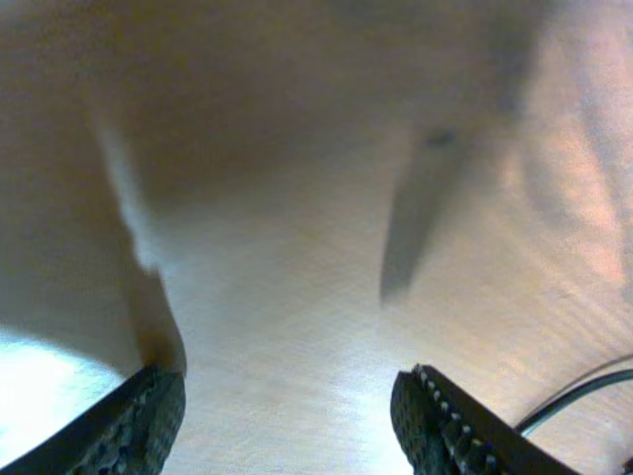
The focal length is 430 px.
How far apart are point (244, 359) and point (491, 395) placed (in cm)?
11.3

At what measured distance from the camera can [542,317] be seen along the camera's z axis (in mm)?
152

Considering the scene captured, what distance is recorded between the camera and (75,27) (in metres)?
0.054

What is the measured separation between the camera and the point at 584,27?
0.296ft

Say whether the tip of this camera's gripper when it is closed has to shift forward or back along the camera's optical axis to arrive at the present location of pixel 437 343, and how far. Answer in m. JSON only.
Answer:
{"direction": "forward", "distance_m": 0.038}

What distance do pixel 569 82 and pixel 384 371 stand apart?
3.47 inches

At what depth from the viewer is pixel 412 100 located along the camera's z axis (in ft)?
0.270

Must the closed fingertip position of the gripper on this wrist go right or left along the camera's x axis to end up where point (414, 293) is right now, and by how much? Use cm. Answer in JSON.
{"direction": "right", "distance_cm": 3.3}

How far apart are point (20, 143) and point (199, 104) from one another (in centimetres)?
2.6

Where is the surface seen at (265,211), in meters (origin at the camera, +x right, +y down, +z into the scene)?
(-0.010, -0.005, 0.082)

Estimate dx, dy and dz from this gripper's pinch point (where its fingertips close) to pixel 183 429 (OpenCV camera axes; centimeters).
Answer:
(-2.6, 1.5, 1.1)

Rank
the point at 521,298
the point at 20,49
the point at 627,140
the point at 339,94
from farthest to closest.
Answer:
the point at 521,298
the point at 627,140
the point at 339,94
the point at 20,49

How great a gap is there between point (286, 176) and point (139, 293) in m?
0.036

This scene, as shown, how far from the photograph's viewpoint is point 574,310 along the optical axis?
15.9cm

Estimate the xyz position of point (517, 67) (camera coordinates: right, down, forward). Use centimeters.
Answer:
(4.0, -3.4, 8.9)

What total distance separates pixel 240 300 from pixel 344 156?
37mm

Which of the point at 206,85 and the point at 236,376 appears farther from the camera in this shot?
the point at 236,376

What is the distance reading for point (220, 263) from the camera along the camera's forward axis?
0.084 metres

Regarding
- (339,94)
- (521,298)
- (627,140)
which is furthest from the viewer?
(521,298)

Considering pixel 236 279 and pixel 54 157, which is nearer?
pixel 54 157

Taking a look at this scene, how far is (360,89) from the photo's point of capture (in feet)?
0.251

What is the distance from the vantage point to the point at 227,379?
103mm

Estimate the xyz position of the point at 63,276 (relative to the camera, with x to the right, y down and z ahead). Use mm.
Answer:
(-44, 7, 71)

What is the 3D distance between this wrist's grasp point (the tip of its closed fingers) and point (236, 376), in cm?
1.5

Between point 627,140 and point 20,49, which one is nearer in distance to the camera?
point 20,49

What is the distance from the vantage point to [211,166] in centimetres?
7.2

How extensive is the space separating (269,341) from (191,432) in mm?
34
